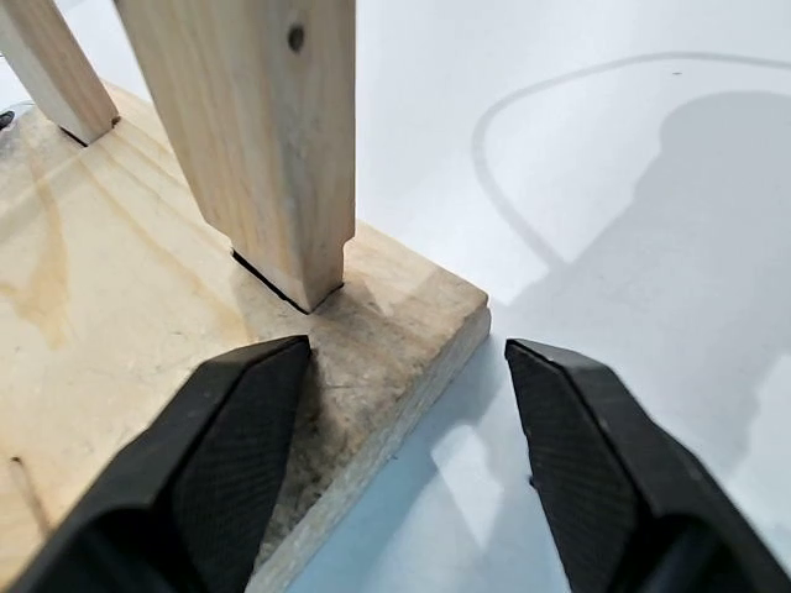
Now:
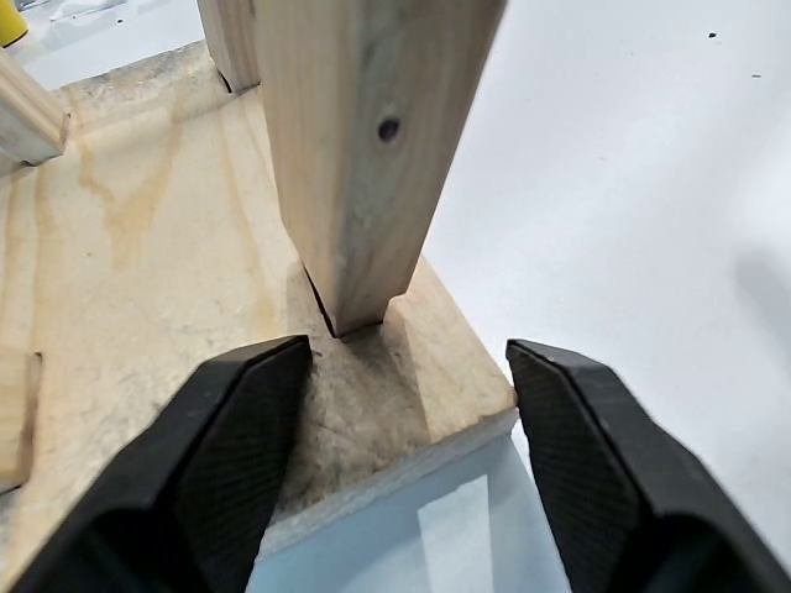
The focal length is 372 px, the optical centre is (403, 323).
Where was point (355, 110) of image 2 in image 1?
moved
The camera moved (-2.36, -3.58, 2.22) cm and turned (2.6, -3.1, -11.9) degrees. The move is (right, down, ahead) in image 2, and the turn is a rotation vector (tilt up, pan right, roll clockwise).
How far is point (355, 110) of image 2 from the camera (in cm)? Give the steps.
Match in image 1: it moved, so can't triangulate
Estimated depth ~ 4.8 cm
